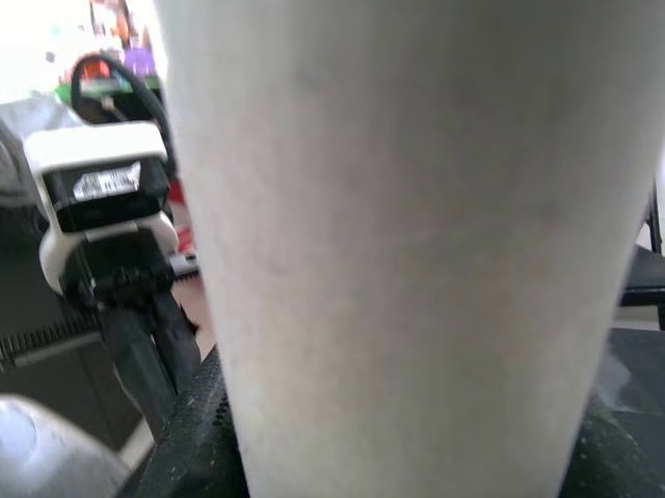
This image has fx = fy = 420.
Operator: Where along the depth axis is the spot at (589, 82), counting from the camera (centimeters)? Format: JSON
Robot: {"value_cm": 4.3}
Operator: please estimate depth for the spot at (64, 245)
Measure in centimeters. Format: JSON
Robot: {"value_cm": 18.6}
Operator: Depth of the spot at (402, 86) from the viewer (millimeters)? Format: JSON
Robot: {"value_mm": 42}
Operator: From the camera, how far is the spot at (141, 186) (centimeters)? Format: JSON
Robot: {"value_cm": 17.8}
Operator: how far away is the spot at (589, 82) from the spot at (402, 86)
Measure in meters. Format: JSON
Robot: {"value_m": 0.019}
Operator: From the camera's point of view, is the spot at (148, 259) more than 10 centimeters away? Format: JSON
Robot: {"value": true}
